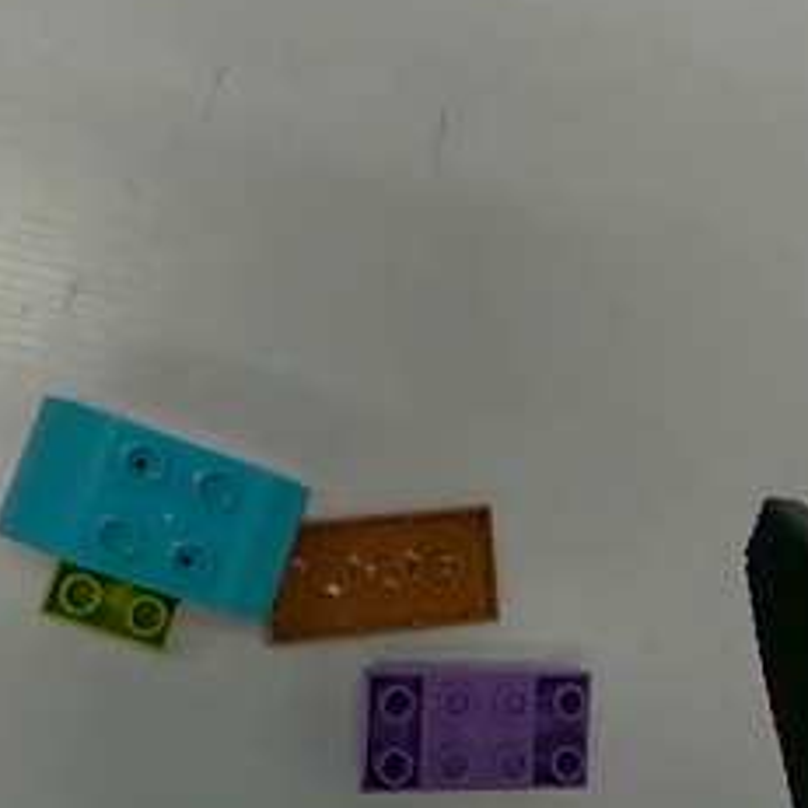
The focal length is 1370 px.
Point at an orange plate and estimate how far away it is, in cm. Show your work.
Position in the image: (417, 571)
Endpoints: (375, 514), (386, 629)
Span in the image = √((386 - 375)² + (629 - 514)²) = 116 px
Real span ≈ 3.1 cm
Depth = focal length · real span / span in the image = 1370 · 3.1 / 116 = 36.6 cm
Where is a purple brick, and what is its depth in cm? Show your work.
Position in the image: (449, 722)
Endpoints: (365, 729), (585, 729)
Span in the image = 585 - 365 = 220 px
Real span ≈ 6.1 cm
Depth = focal length · real span / span in the image = 1370 · 6.1 / 220 = 38.0 cm
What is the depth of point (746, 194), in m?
0.412
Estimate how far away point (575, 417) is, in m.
0.393
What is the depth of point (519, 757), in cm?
36.1
